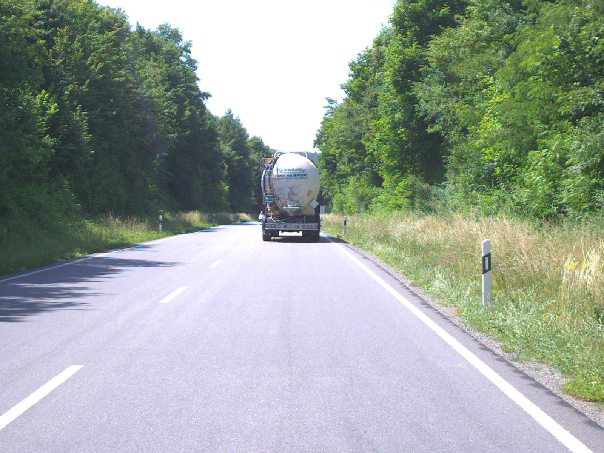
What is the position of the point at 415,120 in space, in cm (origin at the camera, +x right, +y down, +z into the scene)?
(546, -507, 6202)

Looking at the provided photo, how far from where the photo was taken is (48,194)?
56434 mm

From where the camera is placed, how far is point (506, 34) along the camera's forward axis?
1829 inches

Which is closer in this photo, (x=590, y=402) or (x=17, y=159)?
(x=590, y=402)

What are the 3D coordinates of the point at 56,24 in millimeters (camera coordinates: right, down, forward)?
(-13444, -11004, 70945)

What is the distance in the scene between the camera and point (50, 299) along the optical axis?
20.7 metres

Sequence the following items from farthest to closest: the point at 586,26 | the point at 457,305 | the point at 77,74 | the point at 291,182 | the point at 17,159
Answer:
1. the point at 77,74
2. the point at 291,182
3. the point at 17,159
4. the point at 586,26
5. the point at 457,305

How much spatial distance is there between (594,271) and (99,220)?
46009mm

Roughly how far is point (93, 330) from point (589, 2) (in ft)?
68.0

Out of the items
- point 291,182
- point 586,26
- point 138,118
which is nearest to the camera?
point 586,26

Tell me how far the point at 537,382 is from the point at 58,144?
5242 cm

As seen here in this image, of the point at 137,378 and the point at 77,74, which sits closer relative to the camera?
the point at 137,378

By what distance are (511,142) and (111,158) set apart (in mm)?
36644

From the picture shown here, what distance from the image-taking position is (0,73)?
45463 millimetres

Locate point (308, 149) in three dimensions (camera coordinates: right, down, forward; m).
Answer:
(0.26, -3.24, 54.62)

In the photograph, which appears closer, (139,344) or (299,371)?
(299,371)

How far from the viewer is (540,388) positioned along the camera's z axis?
1084cm

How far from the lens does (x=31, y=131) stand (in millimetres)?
54981

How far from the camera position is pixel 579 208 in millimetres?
32185

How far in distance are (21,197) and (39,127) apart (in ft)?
45.2

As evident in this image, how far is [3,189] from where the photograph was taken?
45191 millimetres

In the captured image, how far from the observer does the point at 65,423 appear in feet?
29.7

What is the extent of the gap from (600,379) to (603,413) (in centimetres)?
162
